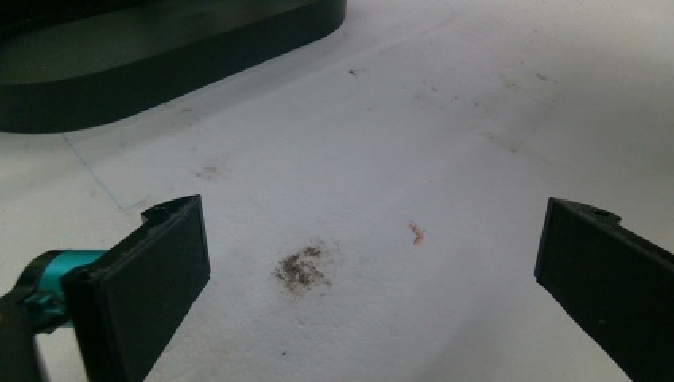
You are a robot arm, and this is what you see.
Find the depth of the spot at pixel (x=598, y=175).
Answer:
20.2 cm
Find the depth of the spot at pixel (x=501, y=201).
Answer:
18.4 cm
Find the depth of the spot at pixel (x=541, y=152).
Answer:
21.2 cm
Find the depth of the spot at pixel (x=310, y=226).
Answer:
16.5 cm
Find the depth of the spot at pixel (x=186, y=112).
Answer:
21.2 cm
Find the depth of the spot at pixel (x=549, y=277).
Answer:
9.3 cm
